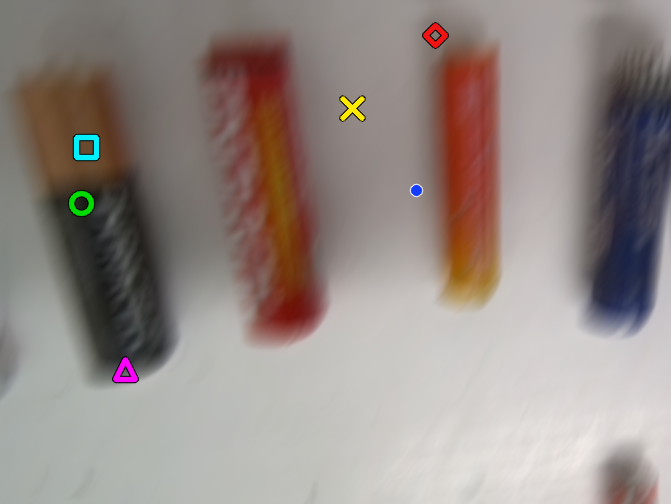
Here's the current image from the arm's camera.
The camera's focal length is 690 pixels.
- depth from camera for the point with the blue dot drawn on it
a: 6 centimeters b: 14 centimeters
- b
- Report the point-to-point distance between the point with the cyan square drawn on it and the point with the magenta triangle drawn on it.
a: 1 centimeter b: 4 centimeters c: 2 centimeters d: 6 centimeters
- b
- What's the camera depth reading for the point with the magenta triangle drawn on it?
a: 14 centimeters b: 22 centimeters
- a
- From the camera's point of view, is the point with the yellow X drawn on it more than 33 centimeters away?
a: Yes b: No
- b
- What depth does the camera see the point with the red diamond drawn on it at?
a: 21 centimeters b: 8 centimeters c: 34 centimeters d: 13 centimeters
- d
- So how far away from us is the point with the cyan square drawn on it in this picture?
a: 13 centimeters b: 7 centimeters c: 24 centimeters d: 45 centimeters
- a
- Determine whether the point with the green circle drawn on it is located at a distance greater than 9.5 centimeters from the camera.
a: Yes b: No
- a
